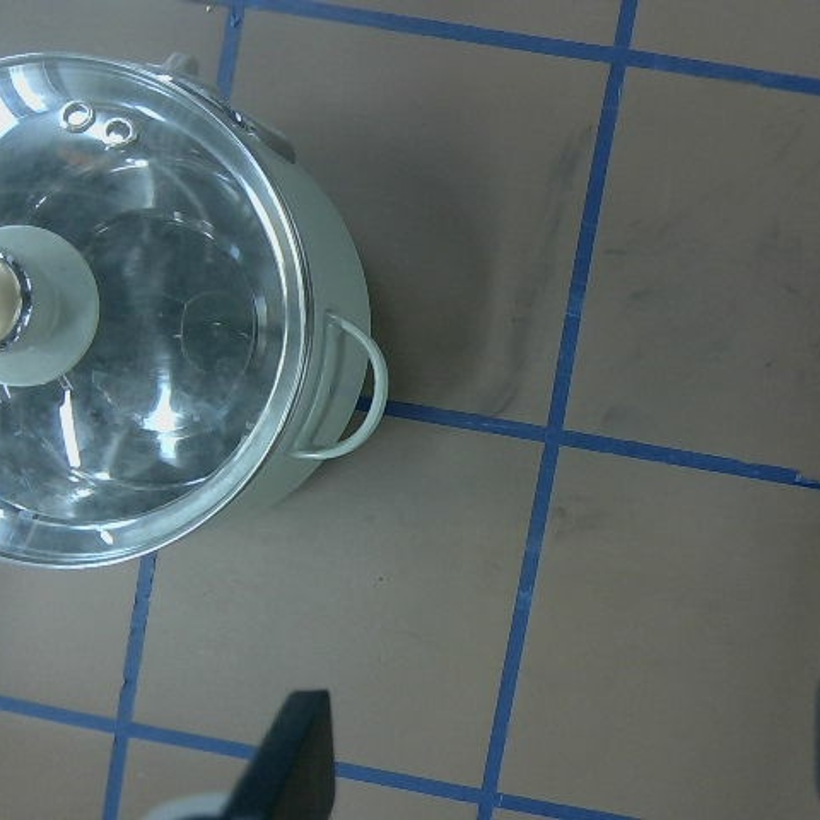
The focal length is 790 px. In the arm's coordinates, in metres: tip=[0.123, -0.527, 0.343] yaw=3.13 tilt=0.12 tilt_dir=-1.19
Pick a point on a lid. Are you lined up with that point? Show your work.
Lid: pixel (134, 298)
Spot straight below the gripper: (554, 510)
Offset right in the image ≈ -0.204 m
Offset up in the image ≈ 0.121 m
Image right, in the arm's axes = (cos(yaw), sin(yaw)) = (cos(3.13), sin(3.13)) = (-1.000, 0.012)
Image up, in the arm's axes = (-sin(yaw), cos(yaw)) = (-0.012, -1.000)
Move = offset right × image right + offset up × image up = -0.204 × (-1.000, 0.012) + 0.121 × (-0.012, -1.000) = (0.203, -0.123) m
Goal = tip + move = (0.123, -0.527) + (0.203, -0.123) = (0.326, -0.650) m
Distance to move = √(0.203² + (-0.123)²) = 0.237 m
Lined up (within 0.02 m)? 0.237 ≥ 0.02, so no
